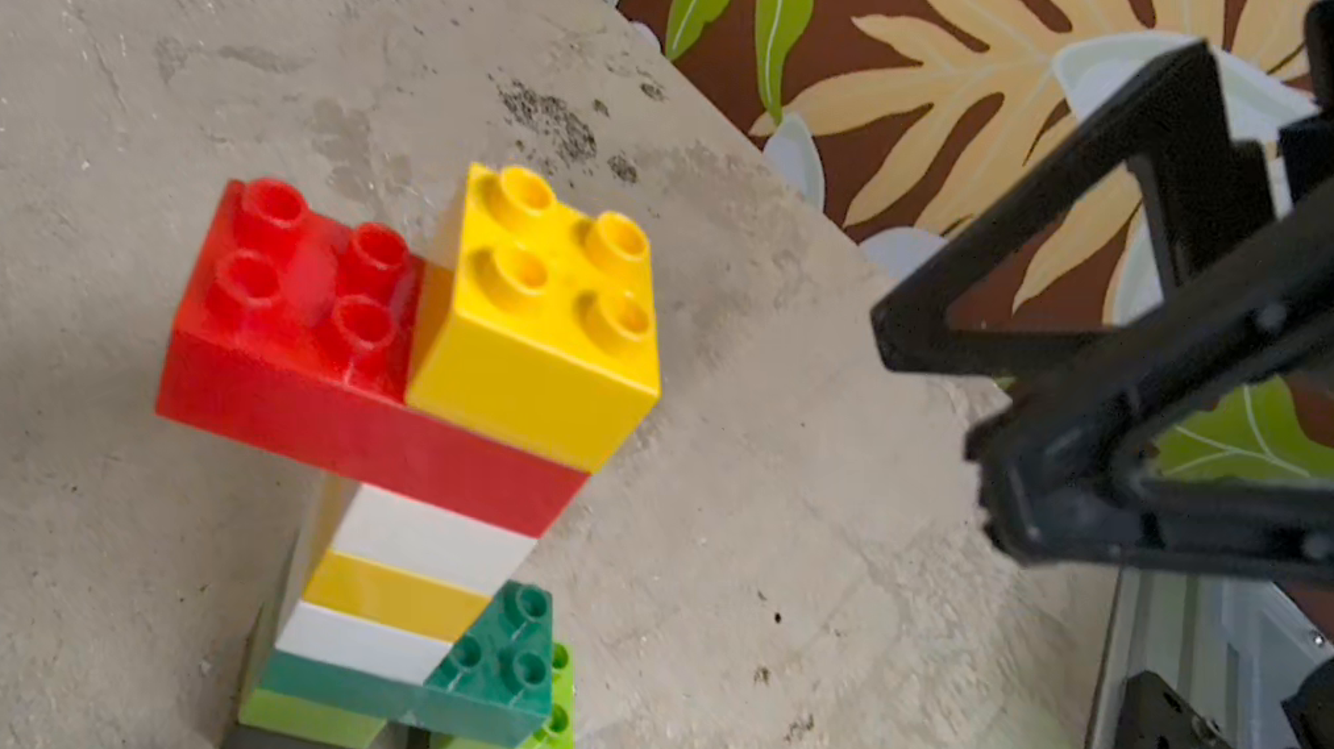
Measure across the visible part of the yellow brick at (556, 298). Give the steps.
Physical size ~ 3.5 cm
Endpoints: (501, 442), (588, 217)
Size in the image = sqrt((588 - 501)**2 + (442 - 217)**2) = 241 px
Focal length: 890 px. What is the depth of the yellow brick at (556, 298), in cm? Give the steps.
Distance from the camera = focal length * physical size / size in the image = 890 * 3.5 / 241 = 12.9 cm
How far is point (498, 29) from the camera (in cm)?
49.0
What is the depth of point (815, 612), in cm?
35.2
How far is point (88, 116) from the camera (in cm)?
31.5
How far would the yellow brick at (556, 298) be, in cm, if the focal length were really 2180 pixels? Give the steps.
Distance from the camera = focal length * physical size / size in the image = 2180 * 3.5 / 241 = 31.7 cm
